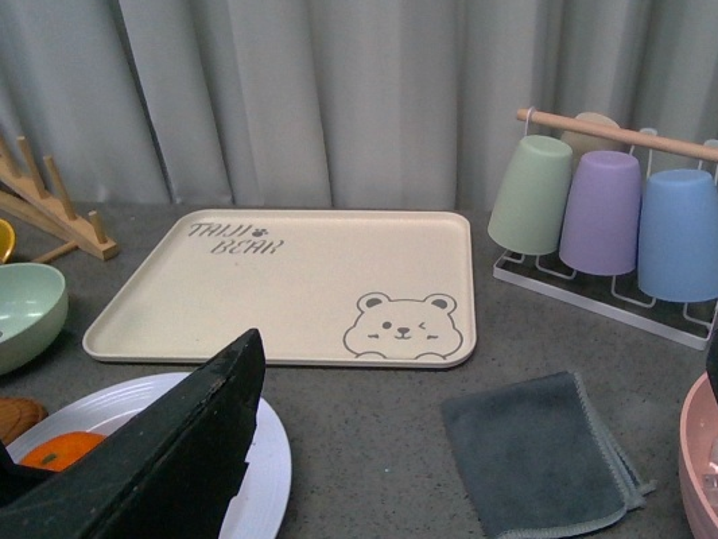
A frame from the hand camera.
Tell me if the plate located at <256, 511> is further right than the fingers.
nope
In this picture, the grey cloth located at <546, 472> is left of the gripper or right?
right
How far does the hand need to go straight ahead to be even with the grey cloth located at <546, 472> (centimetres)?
approx. 17.1 centimetres
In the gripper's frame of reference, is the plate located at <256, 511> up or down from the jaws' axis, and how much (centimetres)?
26.9 centimetres down
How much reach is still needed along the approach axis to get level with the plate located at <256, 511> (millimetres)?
approx. 131 millimetres
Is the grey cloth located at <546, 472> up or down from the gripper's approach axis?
down
